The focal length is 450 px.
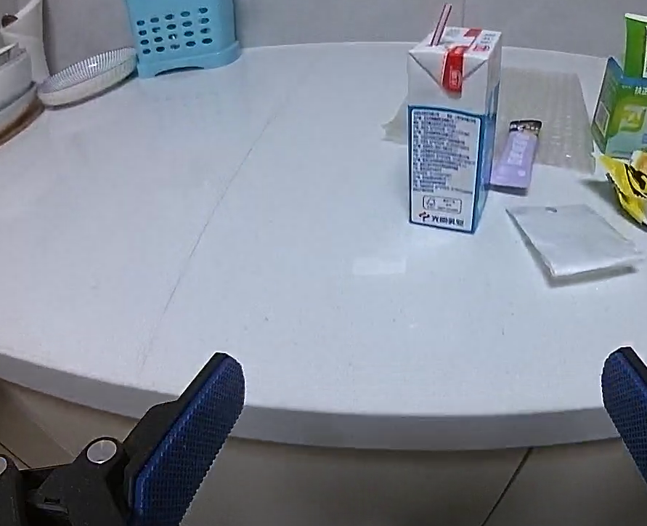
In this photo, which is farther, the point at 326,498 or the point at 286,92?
the point at 286,92

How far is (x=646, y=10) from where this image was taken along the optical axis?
43.3 centimetres

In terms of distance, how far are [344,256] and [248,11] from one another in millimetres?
493

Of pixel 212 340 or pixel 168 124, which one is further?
pixel 168 124

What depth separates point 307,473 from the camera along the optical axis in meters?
0.282

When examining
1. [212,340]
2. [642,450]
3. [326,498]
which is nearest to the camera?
[642,450]

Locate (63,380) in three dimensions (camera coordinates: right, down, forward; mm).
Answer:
(-151, 66, 217)

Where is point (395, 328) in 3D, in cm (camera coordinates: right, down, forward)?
(3.3, 3.1, 20.6)

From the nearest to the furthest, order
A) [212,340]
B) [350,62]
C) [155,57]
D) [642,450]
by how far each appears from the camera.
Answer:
[642,450] < [212,340] < [350,62] < [155,57]

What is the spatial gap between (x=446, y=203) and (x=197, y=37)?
46.4 cm

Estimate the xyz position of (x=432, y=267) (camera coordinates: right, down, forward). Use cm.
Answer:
(5.8, 0.3, 23.2)

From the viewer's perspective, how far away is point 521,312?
20.2cm

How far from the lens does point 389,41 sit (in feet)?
1.854

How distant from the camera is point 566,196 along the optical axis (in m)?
0.267

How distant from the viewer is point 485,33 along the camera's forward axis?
0.214 m

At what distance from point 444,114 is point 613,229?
12.8 centimetres

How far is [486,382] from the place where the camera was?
0.580ft

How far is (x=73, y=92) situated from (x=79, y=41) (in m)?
0.192

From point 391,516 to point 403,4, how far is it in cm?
60.2

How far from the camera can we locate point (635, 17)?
227 mm

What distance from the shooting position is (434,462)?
0.247 metres

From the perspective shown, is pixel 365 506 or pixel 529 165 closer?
pixel 529 165

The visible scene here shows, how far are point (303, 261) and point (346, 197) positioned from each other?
65 mm
